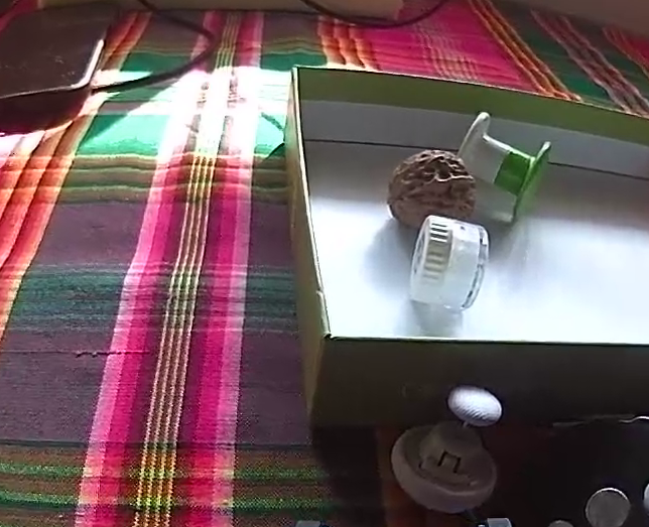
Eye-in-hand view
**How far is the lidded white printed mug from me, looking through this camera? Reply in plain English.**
I can't spot any lidded white printed mug.

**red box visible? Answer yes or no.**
No

**Along the viewing direction, how far away is pixel x=562, y=451? Reply in plain English.**
14.0 centimeters.

**Any walnut in view? Answer yes or no.**
Yes

**Say the depth of pixel x=580, y=319. Reply in plain English.**
Estimated at 20.1 centimeters.

**Locate a green-and-white spool and estimate the distance from the camera (cm).**
x=507, y=165, 22.9 centimeters

